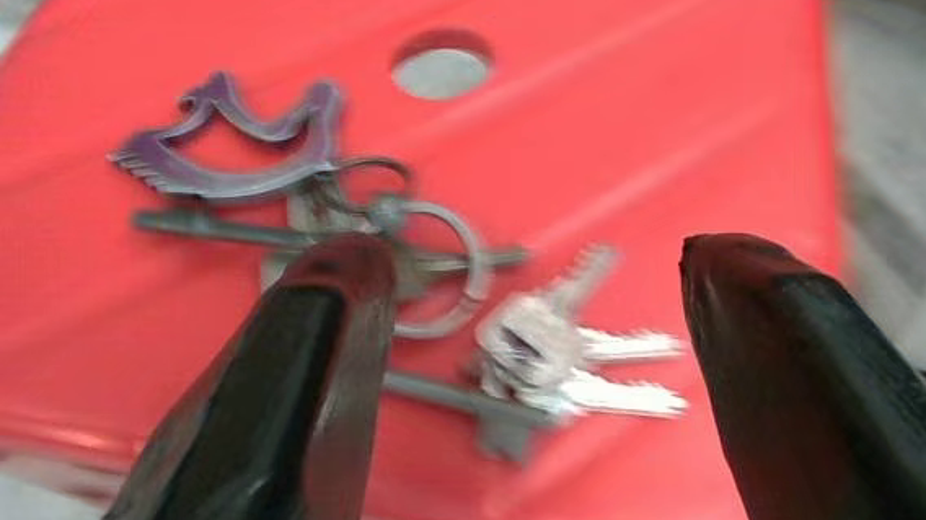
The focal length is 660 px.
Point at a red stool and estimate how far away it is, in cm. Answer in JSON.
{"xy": [639, 2], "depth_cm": 21.9}
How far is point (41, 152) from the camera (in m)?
0.173
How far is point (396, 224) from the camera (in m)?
0.168
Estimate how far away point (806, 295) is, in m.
0.070
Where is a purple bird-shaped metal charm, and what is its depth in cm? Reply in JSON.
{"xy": [150, 157], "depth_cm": 17.0}
